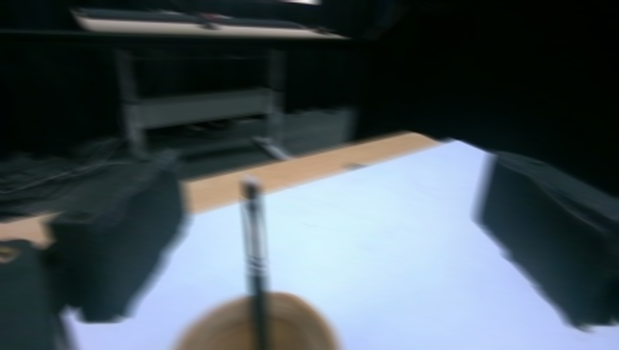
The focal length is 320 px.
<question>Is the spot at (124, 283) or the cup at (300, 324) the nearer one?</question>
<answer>That's the spot at (124, 283).</answer>
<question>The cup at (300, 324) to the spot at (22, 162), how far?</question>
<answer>approx 80 inches</answer>
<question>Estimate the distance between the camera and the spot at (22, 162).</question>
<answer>Estimated at 62 inches.</answer>
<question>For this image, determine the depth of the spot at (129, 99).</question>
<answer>The spot at (129, 99) sits about 55 inches away.</answer>
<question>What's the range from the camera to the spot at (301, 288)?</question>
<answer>It's about 11 inches away.</answer>
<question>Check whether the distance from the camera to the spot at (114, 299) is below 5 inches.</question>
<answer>Yes</answer>
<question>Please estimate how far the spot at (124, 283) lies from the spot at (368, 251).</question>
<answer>I get 11 inches.</answer>
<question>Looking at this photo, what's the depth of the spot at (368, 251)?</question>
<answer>Depth: 13 inches.</answer>
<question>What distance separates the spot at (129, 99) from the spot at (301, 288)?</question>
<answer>I get 57 inches.</answer>
